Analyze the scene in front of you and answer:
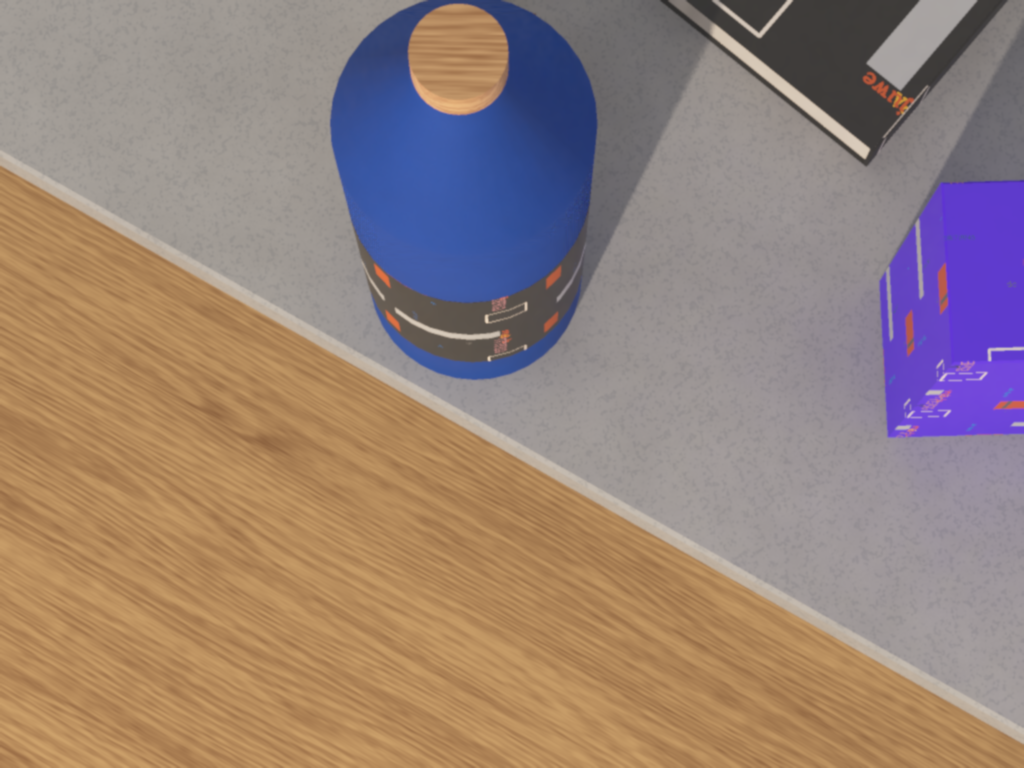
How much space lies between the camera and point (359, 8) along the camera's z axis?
1121 millimetres

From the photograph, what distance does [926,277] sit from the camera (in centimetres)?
97.6

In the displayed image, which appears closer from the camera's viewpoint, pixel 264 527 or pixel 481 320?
pixel 481 320

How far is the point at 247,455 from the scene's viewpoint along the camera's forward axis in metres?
1.717

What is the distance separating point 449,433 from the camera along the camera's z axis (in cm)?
171.9

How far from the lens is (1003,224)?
934mm

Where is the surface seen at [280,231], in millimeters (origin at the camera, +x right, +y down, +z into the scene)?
(-96, -63, 1104)

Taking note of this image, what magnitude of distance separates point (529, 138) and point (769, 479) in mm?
293

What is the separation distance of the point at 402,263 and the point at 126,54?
10.48 inches

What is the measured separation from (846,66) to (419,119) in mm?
320

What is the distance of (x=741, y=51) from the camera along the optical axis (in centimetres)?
110.6

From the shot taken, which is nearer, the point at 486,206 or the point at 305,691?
the point at 486,206

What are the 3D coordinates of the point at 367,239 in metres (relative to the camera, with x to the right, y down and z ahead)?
(-0.050, -0.050, 0.915)

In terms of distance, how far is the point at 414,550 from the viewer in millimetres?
1705

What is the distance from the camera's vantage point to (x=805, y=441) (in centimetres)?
108.8

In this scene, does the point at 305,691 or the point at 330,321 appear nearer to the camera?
the point at 330,321

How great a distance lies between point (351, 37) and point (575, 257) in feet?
0.649
